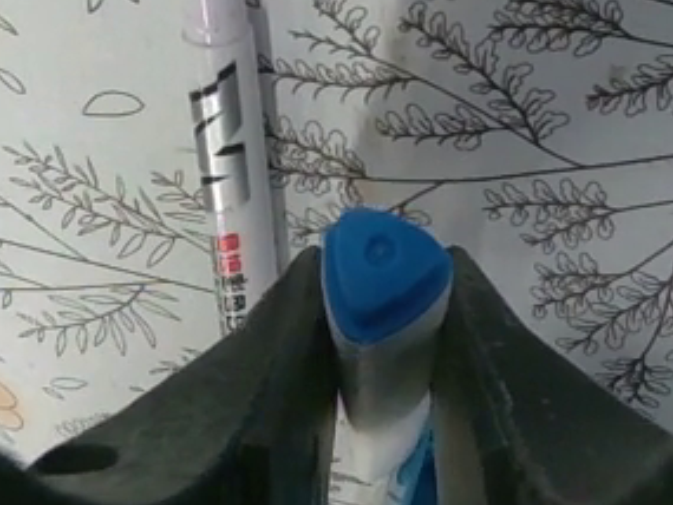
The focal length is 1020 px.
the depth at pixel <268, 425>? Spell it out. Answer: three inches
Depth estimate for pixel <499, 121>, please. Spell it out. Answer: six inches
How much is the distance from pixel <445, 208> to pixel <175, 199>? Spell it out. Answer: two inches
What's the depth to pixel <138, 105>? Spell it out. Answer: six inches
Would you say pixel <577, 253> sits under 10 inches away from the camera? Reply YES or NO. Answer: YES
Am I right that pixel <669, 208> is closer to the camera than pixel <175, 199>, or not? Reply YES or NO. Answer: YES
Estimate the camera's range to pixel <445, 208>. Spell it out. Answer: six inches
How far apart are pixel <268, 425> and pixel <669, 208> in real space, point to point? Spell it out. Answer: three inches
